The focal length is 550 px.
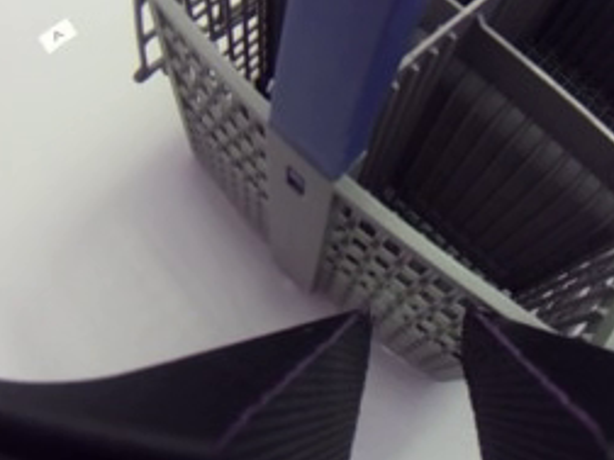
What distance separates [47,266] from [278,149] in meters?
0.137

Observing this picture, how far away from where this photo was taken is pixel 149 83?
244mm

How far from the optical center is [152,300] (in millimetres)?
214

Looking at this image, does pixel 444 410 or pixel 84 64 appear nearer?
pixel 444 410

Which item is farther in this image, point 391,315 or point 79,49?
point 79,49

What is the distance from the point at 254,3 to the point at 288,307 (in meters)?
0.117

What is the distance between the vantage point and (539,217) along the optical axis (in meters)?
0.179

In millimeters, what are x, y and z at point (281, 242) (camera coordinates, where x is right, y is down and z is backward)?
(-9, 4, -187)

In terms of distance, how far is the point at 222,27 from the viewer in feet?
0.634

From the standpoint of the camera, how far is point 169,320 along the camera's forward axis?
8.37 inches

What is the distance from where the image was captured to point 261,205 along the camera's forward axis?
19.6 cm

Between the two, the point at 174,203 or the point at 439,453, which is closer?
the point at 439,453

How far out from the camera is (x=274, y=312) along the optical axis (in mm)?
216

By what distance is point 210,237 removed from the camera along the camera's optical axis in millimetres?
224

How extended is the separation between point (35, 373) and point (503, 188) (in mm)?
196

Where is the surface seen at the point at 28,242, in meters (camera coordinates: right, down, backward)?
(-0.122, 0.008, -0.218)

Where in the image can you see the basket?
[466,98]

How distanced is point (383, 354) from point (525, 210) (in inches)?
3.09
